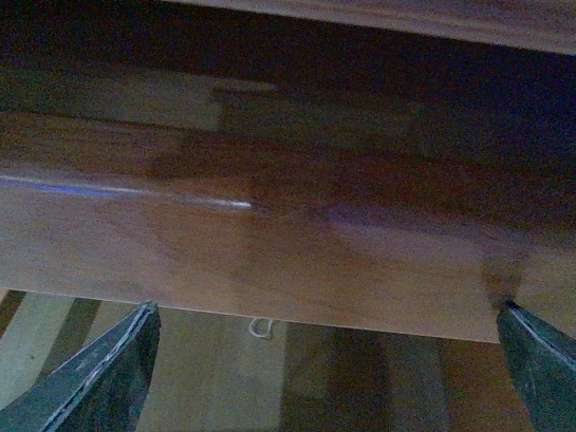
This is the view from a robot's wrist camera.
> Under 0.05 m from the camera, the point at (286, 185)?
No
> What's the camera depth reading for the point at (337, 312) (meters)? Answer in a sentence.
I'd estimate 0.110 m.
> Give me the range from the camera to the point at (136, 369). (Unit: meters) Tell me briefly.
Estimated at 0.089 m.
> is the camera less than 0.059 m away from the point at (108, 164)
No
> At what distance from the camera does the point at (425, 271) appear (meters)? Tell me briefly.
Somewhere near 0.097 m.
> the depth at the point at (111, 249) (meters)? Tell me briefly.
Depth: 0.101 m.
